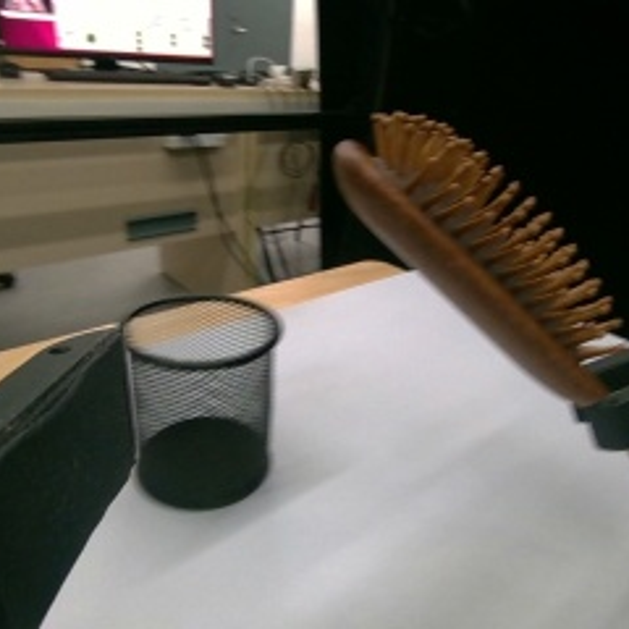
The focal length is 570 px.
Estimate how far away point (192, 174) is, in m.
1.58
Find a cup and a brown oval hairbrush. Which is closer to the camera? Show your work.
Cup: pixel (197, 336), depth ≈ 34.3 cm
Brown oval hairbrush: pixel (457, 224), depth ≈ 18.5 cm
Compare the depths: 18.5 < 34.3
Closer to the camera: brown oval hairbrush
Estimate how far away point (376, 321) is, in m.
0.56
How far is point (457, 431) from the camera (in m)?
0.41
